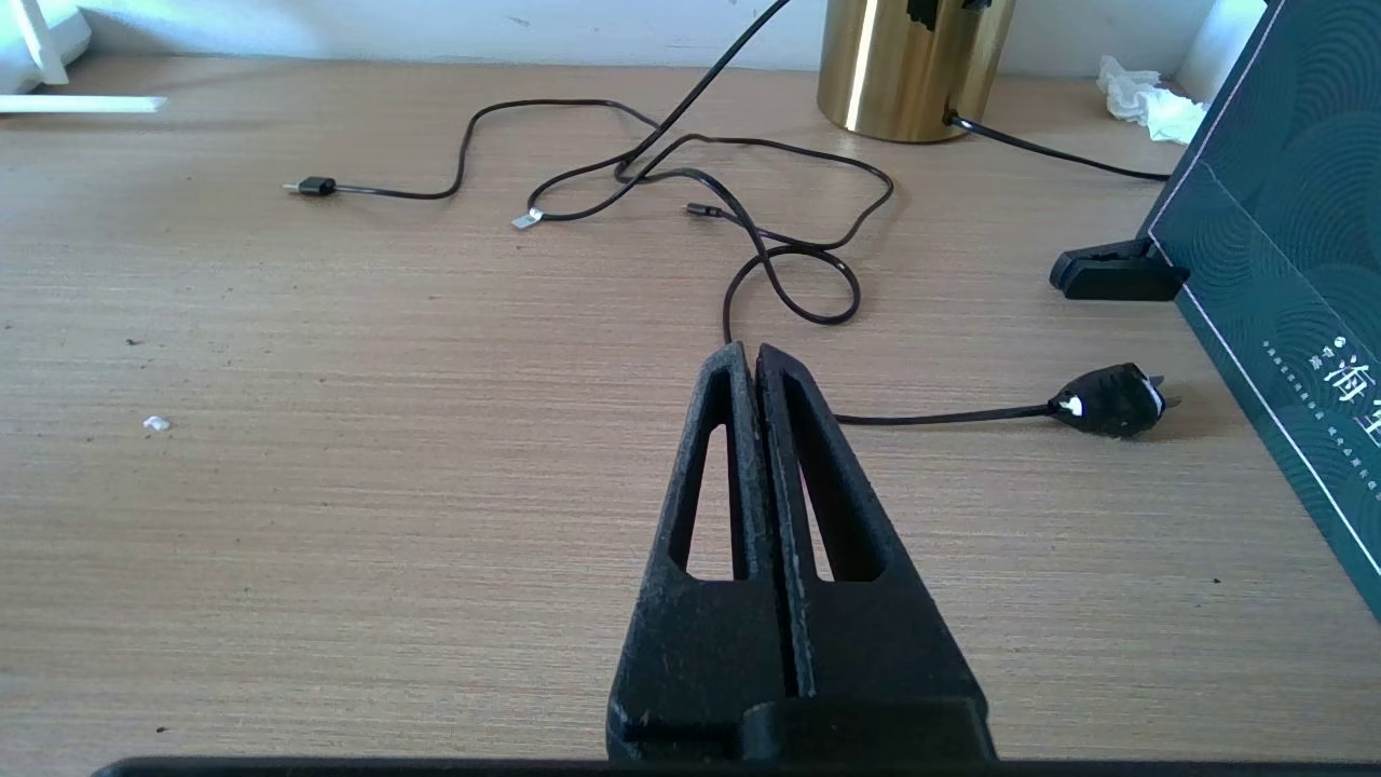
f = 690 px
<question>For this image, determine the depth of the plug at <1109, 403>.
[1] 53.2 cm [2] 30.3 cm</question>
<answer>2</answer>
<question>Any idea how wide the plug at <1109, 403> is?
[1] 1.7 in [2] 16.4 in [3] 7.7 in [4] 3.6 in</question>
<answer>1</answer>
